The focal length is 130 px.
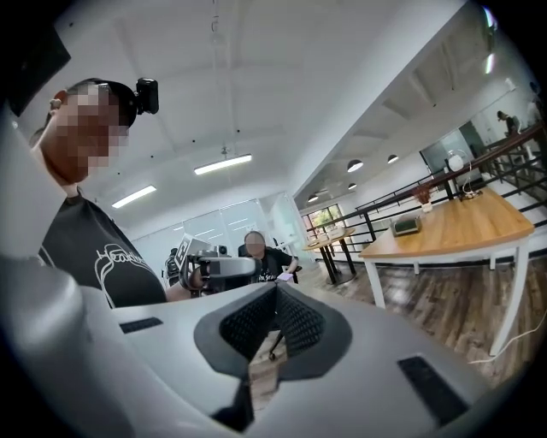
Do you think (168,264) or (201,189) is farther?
(201,189)

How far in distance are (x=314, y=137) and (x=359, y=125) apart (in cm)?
106.9

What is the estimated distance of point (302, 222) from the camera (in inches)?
158.77

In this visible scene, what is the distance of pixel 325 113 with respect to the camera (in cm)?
193.9

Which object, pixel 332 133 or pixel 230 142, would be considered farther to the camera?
pixel 230 142

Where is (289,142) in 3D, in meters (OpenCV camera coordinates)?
(0.412, -2.203, 3.395)

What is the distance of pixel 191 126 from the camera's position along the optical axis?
216.5cm

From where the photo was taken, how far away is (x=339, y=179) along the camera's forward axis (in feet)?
22.948

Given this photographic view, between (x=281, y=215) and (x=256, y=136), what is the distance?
2470 mm

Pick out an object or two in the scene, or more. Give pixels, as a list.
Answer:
- box (405,226)

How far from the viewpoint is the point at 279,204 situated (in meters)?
4.273

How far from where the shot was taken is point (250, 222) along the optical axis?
368.4 centimetres

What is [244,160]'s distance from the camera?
8.759ft

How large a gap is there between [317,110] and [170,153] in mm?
3488

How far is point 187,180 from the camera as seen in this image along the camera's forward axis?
3.455 metres

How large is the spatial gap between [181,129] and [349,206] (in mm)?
9704

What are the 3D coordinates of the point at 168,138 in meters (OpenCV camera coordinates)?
(-2.371, -1.806, 2.122)

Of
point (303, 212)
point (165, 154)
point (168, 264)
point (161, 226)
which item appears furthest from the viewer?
point (303, 212)
